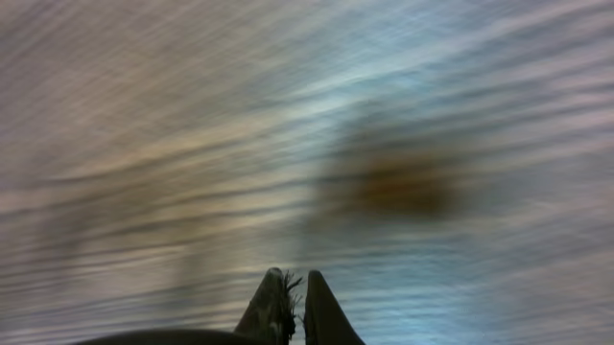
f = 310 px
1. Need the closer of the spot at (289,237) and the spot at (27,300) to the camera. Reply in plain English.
Pretty sure it's the spot at (289,237).
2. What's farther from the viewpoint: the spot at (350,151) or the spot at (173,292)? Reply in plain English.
The farther one is the spot at (173,292).
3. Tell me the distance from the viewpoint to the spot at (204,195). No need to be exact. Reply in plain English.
Looks like 15 centimetres.
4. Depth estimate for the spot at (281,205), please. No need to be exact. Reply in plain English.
It's 14 centimetres away.
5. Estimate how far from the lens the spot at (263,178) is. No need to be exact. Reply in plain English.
I'd estimate 14 centimetres.
